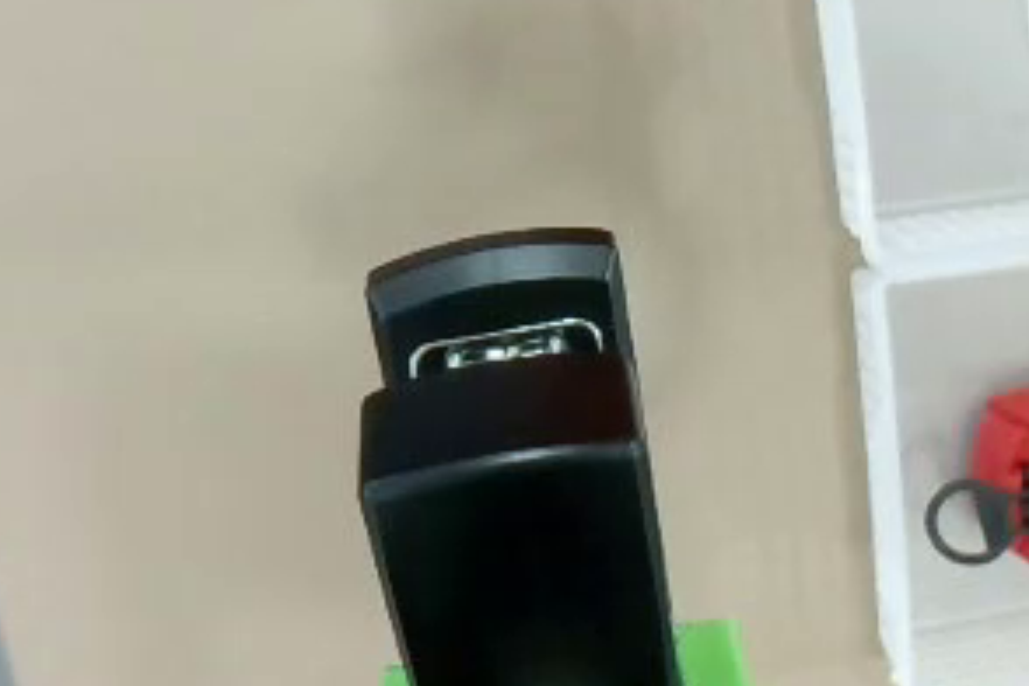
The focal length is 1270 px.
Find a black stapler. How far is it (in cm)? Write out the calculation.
Pixel: (540, 659)
Opposite edges: (408, 683), (674, 640)
Apparent span = √((674 - 408)² + (683 - 640)²) = 269 px
Real span ≈ 2.6 cm
Depth = focal length · real span / apparent span = 1270 · 2.6 / 269 = 12.3 cm
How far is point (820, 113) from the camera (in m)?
0.555
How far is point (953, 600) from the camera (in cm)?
60.9
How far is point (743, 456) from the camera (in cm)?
59.0
